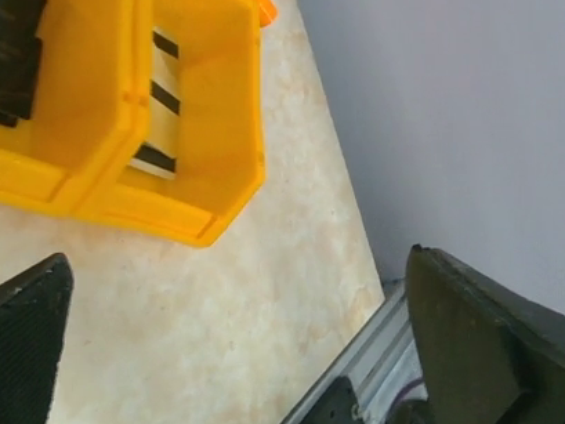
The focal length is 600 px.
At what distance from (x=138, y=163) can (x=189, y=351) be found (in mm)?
140

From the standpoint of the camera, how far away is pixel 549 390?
8.5 cm

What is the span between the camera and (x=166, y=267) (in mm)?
425

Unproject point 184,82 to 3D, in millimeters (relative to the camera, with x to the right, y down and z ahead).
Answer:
(-76, -100, 451)

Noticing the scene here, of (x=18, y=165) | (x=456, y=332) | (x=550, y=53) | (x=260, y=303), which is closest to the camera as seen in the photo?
(x=456, y=332)

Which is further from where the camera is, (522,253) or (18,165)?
(522,253)

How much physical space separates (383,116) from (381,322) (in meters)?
0.238

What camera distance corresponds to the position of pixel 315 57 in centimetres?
71.3

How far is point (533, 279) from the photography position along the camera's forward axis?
0.680m

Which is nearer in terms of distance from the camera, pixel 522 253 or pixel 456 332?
pixel 456 332

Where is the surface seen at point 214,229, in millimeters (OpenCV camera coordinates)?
(-47, 12, 410)

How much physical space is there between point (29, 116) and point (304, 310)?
319 millimetres

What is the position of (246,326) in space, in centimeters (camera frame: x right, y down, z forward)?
(-3.0, 9.3, 49.0)

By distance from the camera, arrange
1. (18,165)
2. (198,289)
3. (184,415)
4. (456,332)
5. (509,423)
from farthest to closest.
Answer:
(198,289) > (184,415) > (18,165) > (456,332) > (509,423)

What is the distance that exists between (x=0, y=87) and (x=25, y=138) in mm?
32

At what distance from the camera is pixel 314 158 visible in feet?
2.079

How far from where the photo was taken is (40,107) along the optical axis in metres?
0.341

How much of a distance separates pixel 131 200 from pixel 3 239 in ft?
0.242

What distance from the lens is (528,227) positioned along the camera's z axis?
0.666 meters

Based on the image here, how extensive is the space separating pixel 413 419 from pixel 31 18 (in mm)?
382

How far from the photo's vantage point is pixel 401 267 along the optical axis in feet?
2.479

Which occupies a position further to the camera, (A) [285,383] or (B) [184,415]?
(A) [285,383]

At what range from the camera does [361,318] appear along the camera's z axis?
2.153 ft
